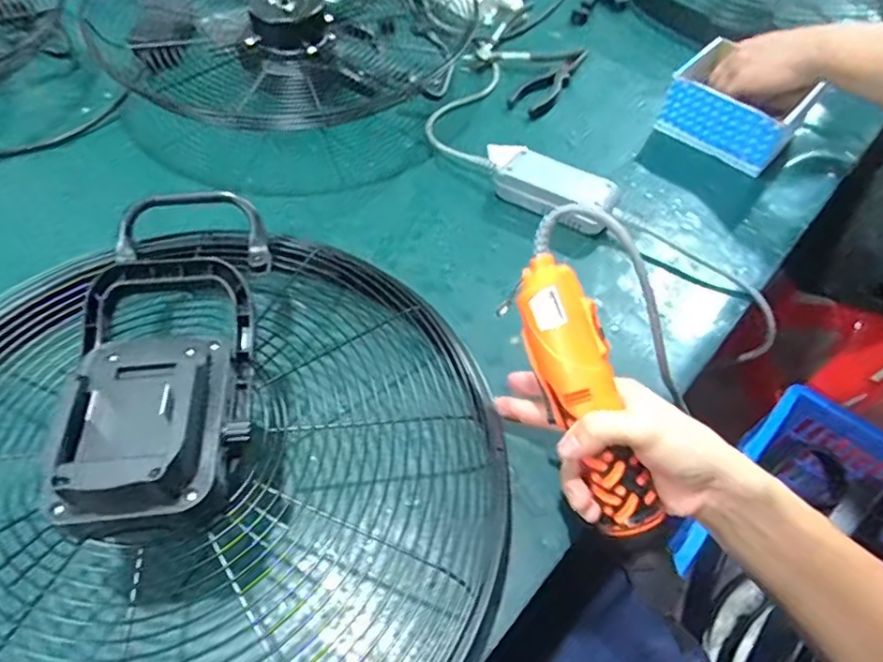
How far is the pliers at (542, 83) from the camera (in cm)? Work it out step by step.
Edge pixels: (511, 108), (580, 49)
Physical size across the view ~ 11.7 cm
Apparent size = sqrt((580 - 511)**2 + (108 - 49)**2) = 91 px
Focal length ~ 570 px
Depth = focal length * physical size / apparent size = 570 * 11.7 / 91 = 73.3 cm
